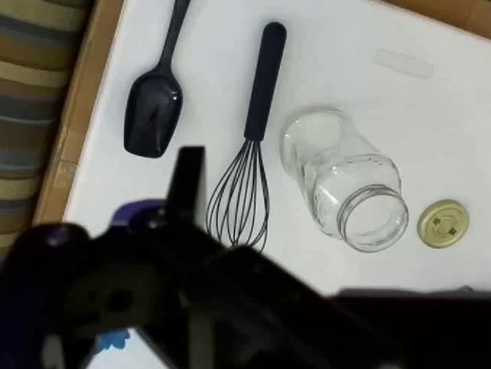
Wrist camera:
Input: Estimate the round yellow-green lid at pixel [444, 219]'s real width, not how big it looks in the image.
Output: about 6.5 cm
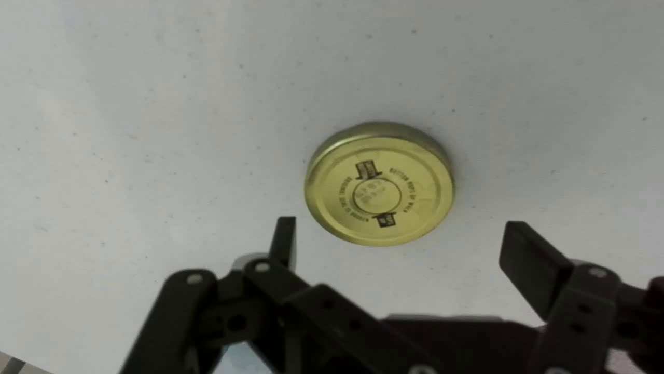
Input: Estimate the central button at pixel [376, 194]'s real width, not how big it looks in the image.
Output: about 2.1 cm
